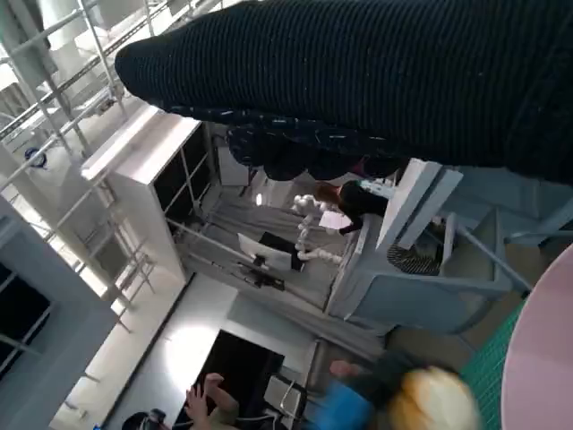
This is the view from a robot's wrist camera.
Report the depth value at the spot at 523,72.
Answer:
I'd say 56 millimeters.
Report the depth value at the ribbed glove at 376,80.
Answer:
I'd say 66 millimeters.
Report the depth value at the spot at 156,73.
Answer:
I'd say 83 millimeters.
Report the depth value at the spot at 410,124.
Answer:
I'd say 67 millimeters.
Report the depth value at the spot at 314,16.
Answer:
I'd say 69 millimeters.
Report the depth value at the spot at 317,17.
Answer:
I'd say 68 millimeters.
